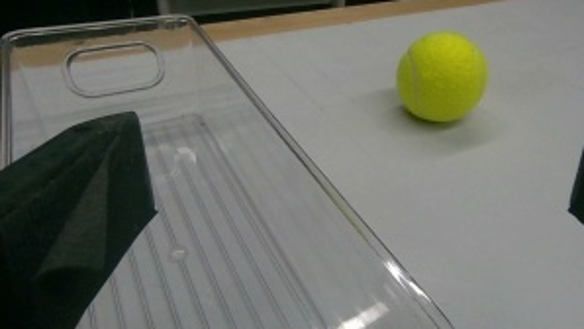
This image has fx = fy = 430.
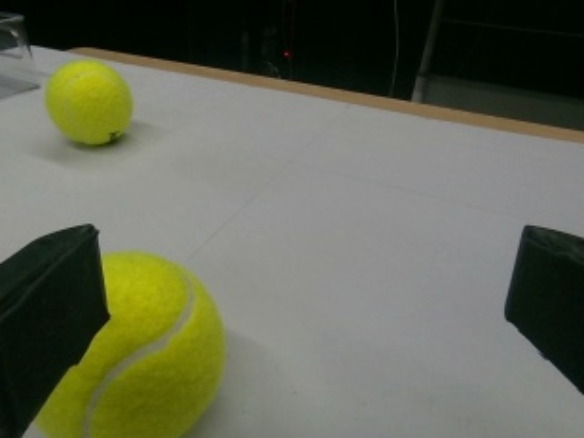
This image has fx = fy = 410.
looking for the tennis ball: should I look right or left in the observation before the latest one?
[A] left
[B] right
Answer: [B] right
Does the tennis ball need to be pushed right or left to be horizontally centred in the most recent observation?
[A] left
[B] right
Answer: [B] right
